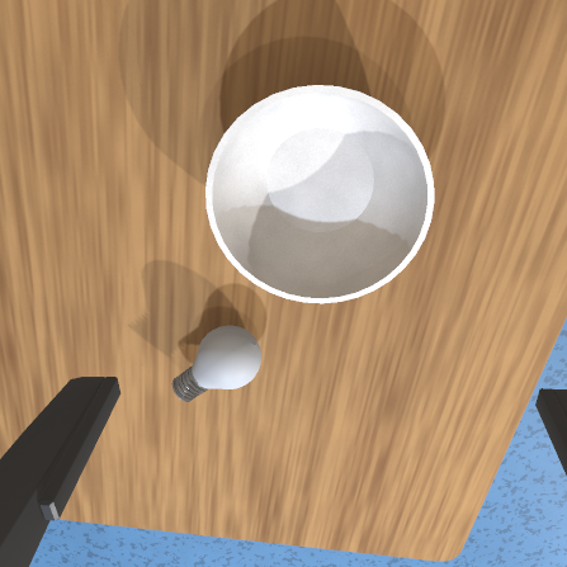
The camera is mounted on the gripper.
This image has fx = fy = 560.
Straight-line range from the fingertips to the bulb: 19.4 centimeters.
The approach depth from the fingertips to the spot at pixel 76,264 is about 18.2 centimeters.
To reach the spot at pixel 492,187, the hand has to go right.
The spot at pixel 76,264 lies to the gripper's left.
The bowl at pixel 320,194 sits 28.5 centimeters from the camera.
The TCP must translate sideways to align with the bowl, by 0.6 centimeters to the left.
